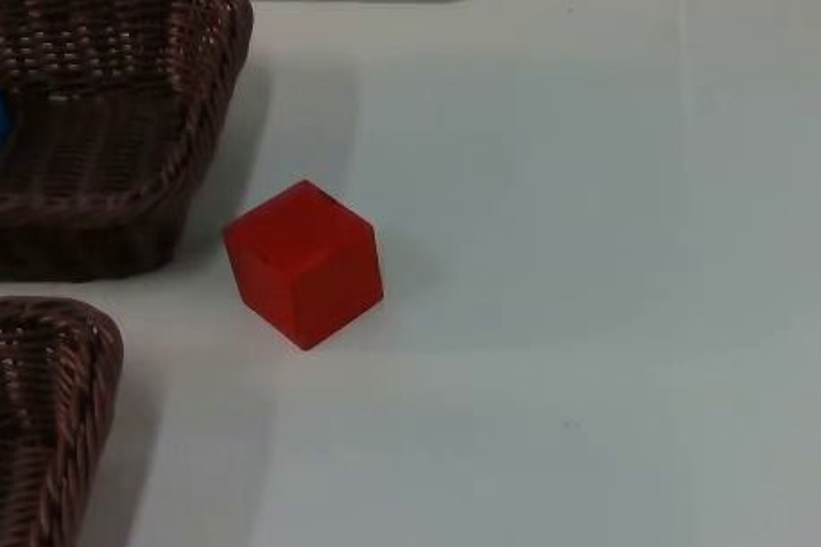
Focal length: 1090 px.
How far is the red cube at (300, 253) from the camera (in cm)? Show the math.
Physical size ≈ 6.6 cm
Endpoints: (267, 203), (347, 323)
Size in the image = √((347 - 267)² + (323 - 203)²) = 144 px
Depth = focal length × physical size / size in the image = 1090 × 6.6 / 144 = 50.0 cm
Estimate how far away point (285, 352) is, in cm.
51.6
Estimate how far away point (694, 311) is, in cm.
53.3
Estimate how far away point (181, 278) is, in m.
0.547
